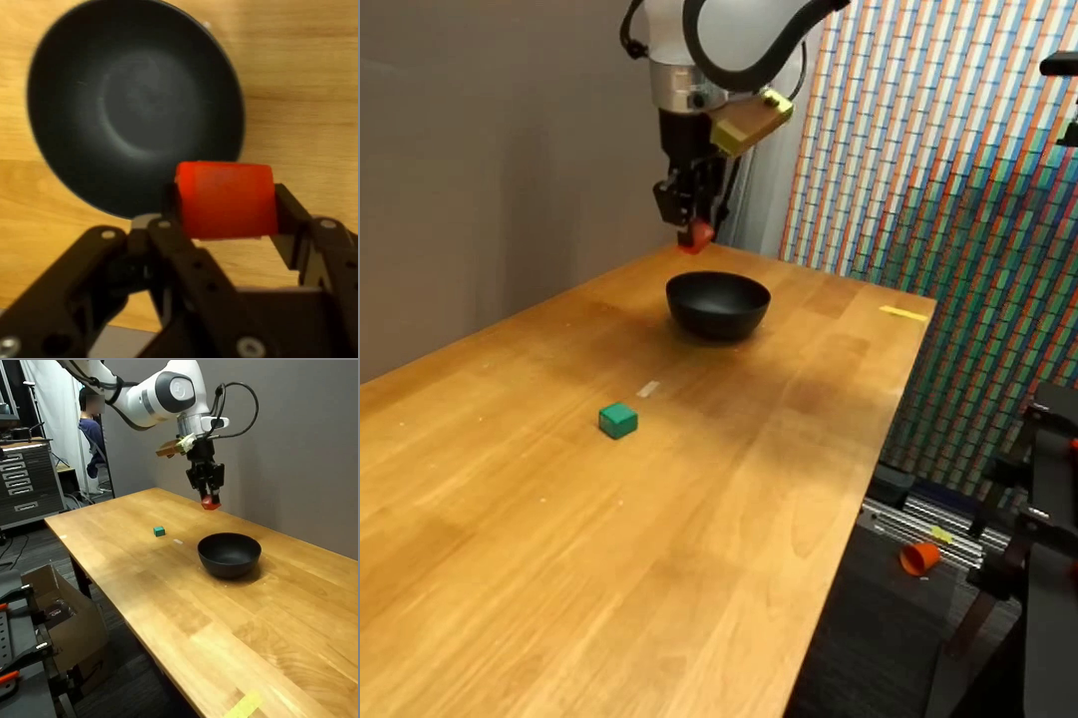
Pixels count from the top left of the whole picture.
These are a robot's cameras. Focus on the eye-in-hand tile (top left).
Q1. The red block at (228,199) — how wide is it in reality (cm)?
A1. roughly 4.2 cm

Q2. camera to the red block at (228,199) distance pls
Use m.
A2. roughly 0.152 m

